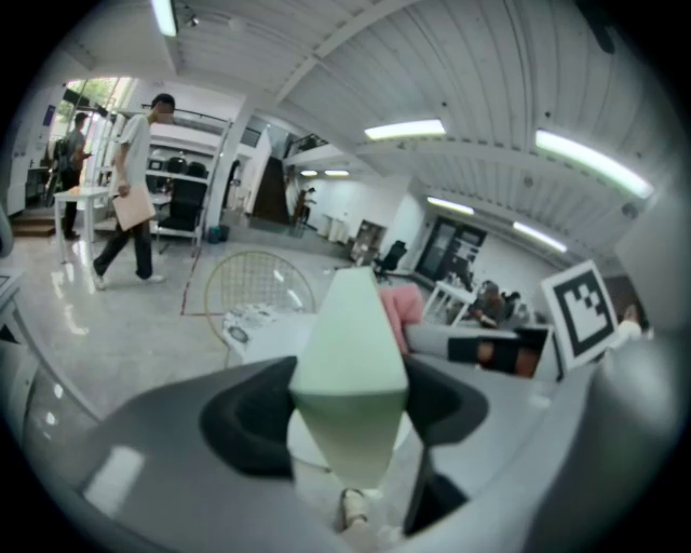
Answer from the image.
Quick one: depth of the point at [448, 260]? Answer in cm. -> Maybe 486.2 centimeters.
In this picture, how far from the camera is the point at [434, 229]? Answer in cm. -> I'd say 517.8 centimeters.
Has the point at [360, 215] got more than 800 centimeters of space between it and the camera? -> no
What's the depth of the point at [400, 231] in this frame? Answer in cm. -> Looks like 416.2 centimeters.
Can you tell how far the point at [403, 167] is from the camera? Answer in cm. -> It's roughly 336.7 centimeters from the lens.
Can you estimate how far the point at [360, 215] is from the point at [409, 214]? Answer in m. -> The distance is about 1.383 meters.
